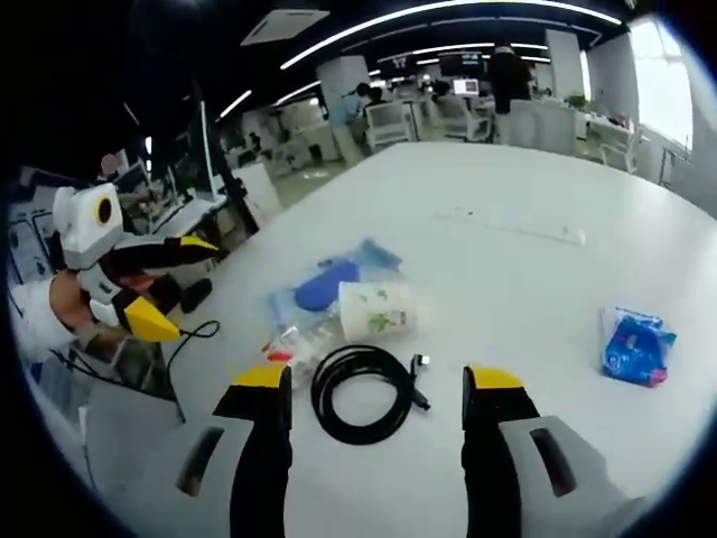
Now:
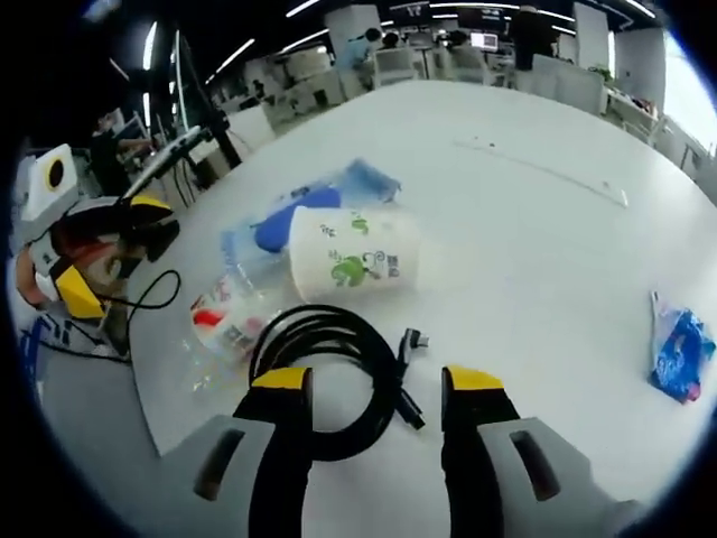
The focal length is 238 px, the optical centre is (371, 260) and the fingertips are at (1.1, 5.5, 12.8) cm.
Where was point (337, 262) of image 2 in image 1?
[370, 318]
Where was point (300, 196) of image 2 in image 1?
[326, 267]
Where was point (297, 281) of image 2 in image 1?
[345, 331]
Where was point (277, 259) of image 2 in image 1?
[321, 316]
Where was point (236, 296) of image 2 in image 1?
[300, 342]
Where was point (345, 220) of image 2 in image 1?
[373, 291]
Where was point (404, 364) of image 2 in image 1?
[414, 376]
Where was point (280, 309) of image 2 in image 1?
[331, 350]
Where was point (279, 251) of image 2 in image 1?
[321, 311]
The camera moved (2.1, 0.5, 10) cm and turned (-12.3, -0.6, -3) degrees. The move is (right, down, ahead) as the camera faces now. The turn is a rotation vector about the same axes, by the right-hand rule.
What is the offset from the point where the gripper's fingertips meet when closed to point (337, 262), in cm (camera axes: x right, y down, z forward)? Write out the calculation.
In image 1: (370, 318)
Lens distortion: small
Without the rotation = (370, 318) rotated by (12.3, 0.6, 3) degrees = (371, 266)
Shift in x = 371 − 337 = 34 px
Pixels from centre = 371 − 371 = 0 px
Depth = (focal length × move right − pixels from centre × move ahead) ÷ shift = (238 × 2.1 − 0 × 10) ÷ 34 = (499.8 − 0) ÷ 34 = 499.8 ÷ 34 = 14.7 cm
Right of the camera = (x − centre x) × depth ÷ focal length = (337 − 371) × 14.7 ÷ 238 = -2.1 cm
Down from the camera = (y − centre y) × depth ÷ focal length = (262 − 260) × 14.7 ÷ 238 = 0.1 cm
From the fingertips = (right, down, depth) − fingertips = (-2.1, 0.1, 14.7) − (1.1, 5.5, 12.8) = (-3.2, -5.4, 1.9) cm
Is that point where the fingertips would close? no
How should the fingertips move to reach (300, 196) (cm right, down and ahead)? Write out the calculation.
In image 1: (326, 267)
Lens distortion: too large to triangulate
Depth ≈ 28.5 cm
Right of the camera ≈ -9.0 cm
Down from the camera ≈ -8.2 cm
From the fingertips = (right, down, depth) − fingertips = (-9.0, -8.2, 28.5) − (1.1, 5.5, 12.8) = (-10.1, -13.7, 15.7) cm
Is that point where the fingertips would close? no
